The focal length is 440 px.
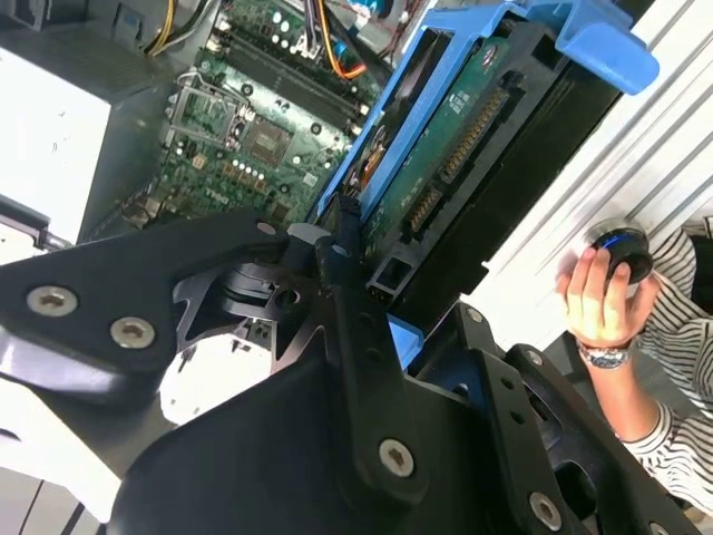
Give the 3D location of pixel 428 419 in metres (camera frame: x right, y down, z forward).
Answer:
(0.014, 0.028, 0.081)

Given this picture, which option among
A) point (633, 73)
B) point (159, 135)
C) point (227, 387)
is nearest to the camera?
point (633, 73)

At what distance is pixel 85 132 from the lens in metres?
0.310

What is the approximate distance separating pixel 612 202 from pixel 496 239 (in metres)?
0.454

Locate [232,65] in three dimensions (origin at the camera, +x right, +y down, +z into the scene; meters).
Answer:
(-0.113, -0.185, 0.406)

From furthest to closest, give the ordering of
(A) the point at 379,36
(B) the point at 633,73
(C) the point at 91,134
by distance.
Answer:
(A) the point at 379,36 → (C) the point at 91,134 → (B) the point at 633,73

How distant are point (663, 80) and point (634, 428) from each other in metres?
0.502

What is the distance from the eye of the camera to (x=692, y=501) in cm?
66.3

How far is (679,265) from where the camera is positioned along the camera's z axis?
72.8cm

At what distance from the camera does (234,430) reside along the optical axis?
0.063m

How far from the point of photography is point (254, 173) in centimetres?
46.4

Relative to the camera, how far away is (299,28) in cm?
39.2

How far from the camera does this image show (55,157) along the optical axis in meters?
0.321

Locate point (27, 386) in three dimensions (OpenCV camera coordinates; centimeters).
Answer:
(-4.6, 1.7, 6.1)

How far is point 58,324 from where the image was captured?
0.062 meters

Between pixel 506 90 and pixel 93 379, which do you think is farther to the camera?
pixel 506 90

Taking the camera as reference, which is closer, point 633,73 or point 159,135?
point 633,73

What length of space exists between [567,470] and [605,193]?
1.539 ft

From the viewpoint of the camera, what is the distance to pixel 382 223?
13.2 centimetres

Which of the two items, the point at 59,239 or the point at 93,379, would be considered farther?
the point at 59,239

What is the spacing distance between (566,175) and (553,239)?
0.259ft

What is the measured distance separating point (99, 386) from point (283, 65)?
38.5cm

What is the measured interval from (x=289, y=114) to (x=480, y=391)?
0.399 metres
